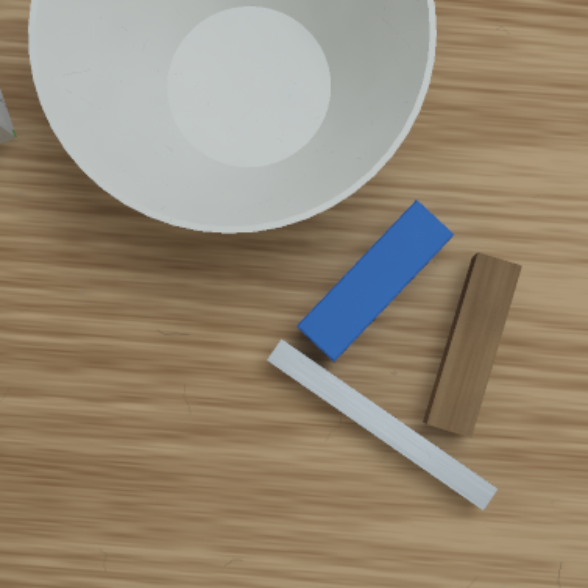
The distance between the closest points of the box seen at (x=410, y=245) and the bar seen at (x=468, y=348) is 1.3 centimetres.
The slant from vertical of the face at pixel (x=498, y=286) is 90°.
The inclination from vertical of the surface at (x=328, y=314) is 90°.
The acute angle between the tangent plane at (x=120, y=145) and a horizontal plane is 59°.
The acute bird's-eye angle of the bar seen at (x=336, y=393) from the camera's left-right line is 35°.
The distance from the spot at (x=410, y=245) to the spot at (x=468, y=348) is 5.2 centimetres.
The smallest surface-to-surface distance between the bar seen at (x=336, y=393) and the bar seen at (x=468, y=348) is 0.6 centimetres.
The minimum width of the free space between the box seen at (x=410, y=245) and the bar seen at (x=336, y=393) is 0.5 centimetres.
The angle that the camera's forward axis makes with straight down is 6°.
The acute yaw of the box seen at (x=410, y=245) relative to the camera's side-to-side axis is 46°.
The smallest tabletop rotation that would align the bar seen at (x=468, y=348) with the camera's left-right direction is 73°.
